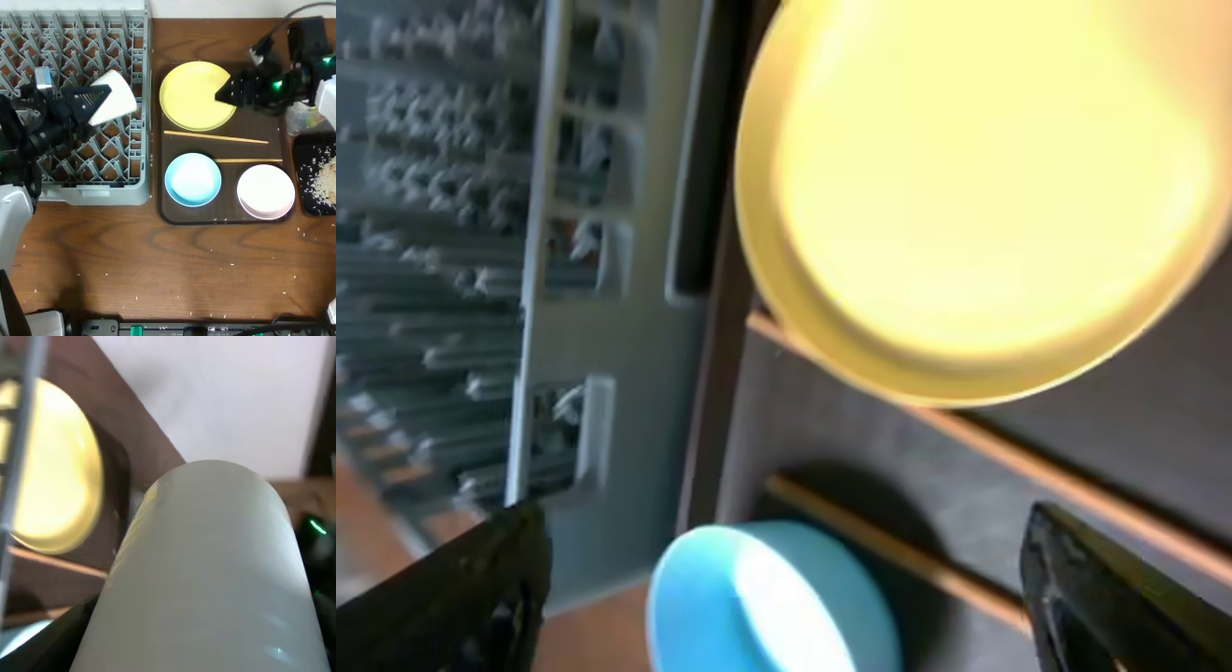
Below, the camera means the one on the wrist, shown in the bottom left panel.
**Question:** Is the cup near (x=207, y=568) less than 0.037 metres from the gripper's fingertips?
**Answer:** Yep.

